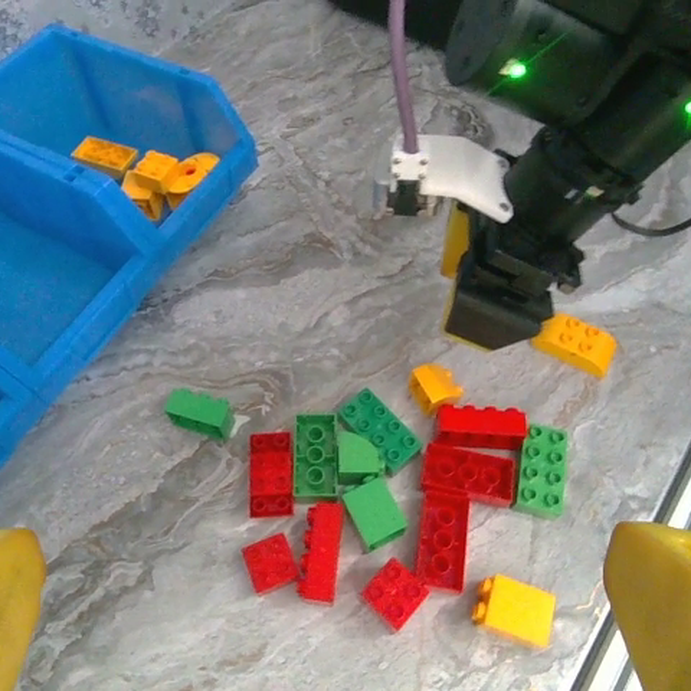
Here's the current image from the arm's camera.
- If every pixel's x is replaced by image width minus x, does the green lego at pixel (x=543, y=459) then sit to the left or right of the green brick at pixel (x=364, y=413)?
- Left
- Is it accurate to tell a viewer of this photo that the green lego at pixel (x=543, y=459) sits on the right side of the green brick at pixel (x=364, y=413)?
- Yes
